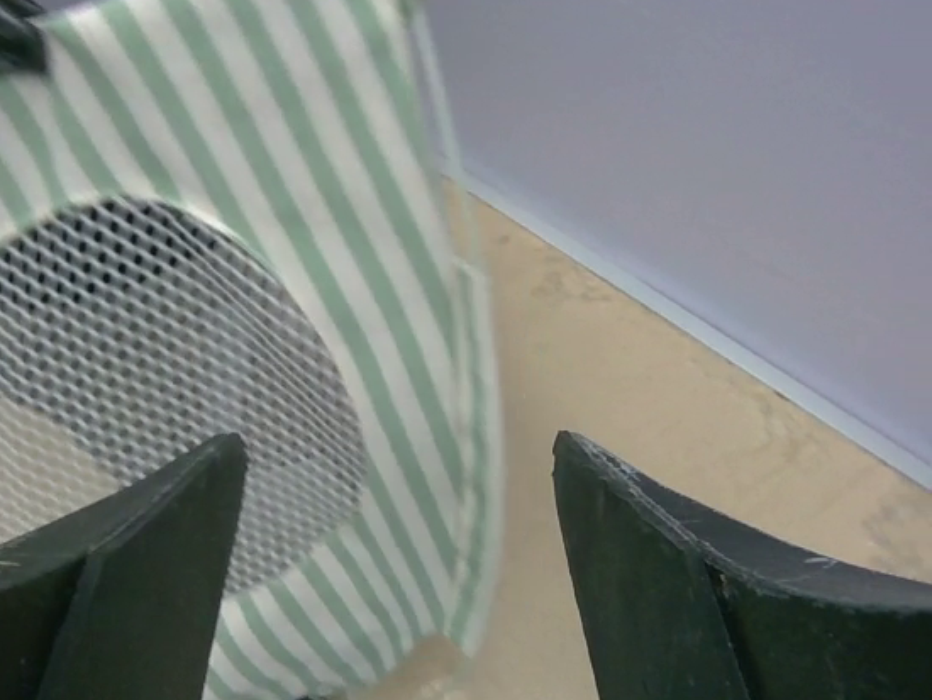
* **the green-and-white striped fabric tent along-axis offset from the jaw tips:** 12.1 cm
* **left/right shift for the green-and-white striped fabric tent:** Left: 5.3 cm
